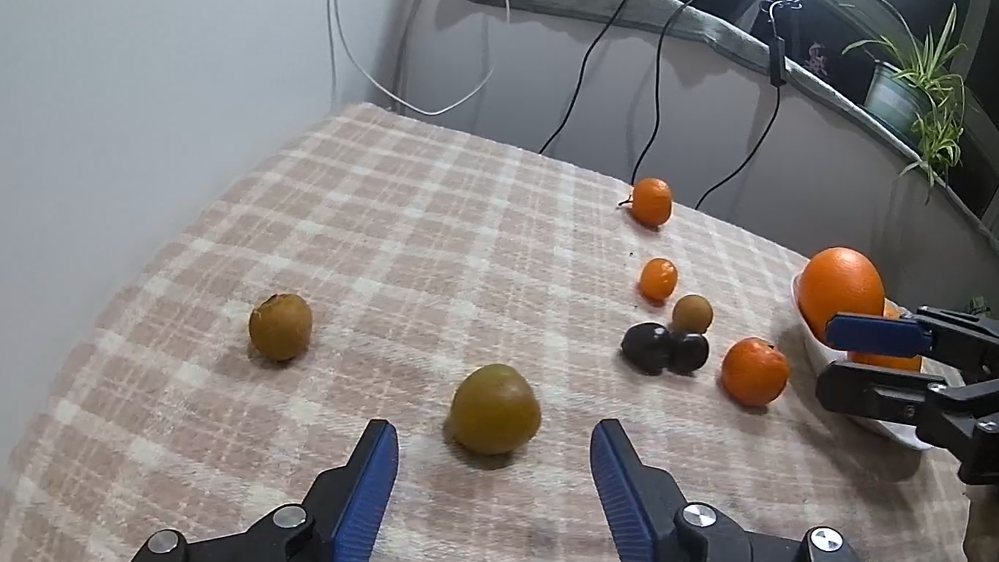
Input: From the camera's viewpoint, would 'go left of the orange at [659, 274]' be a good hint for finding the fruit at [493, 416]?
Output: Yes
Input: If this photo were flipped vertically, which side would the orange at [659, 274] be on, right or left?
Output: Right
